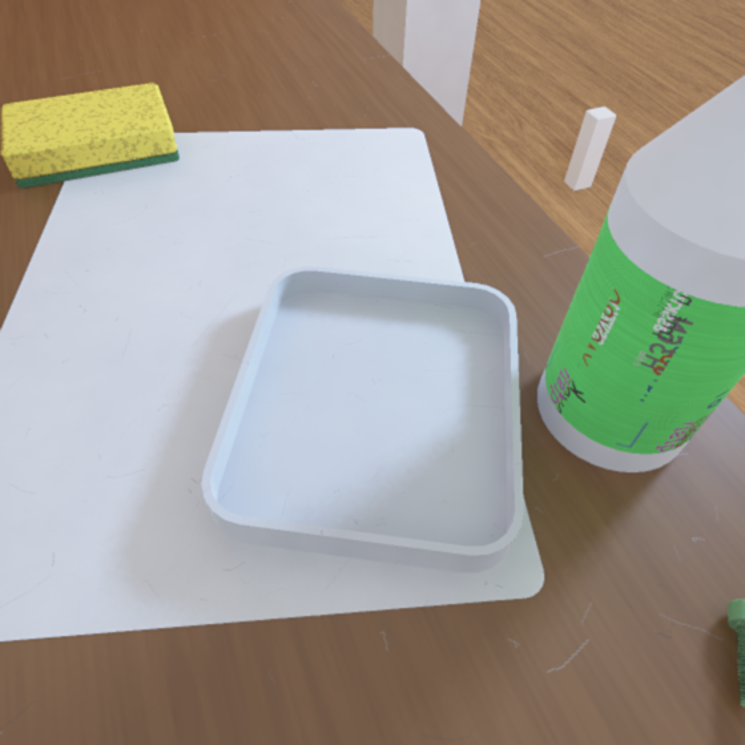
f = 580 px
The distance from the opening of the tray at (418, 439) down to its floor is 1.4 cm.
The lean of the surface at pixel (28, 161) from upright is 0 degrees.
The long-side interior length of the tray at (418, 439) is 13.8 cm.
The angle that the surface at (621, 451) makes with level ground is 89 degrees.
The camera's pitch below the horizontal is 51 degrees.
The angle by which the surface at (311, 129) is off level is 1 degree.
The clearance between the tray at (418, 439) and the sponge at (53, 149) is 15.5 cm.
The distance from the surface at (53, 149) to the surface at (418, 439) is 29.2 cm.
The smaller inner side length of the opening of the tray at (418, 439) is 11.7 cm.
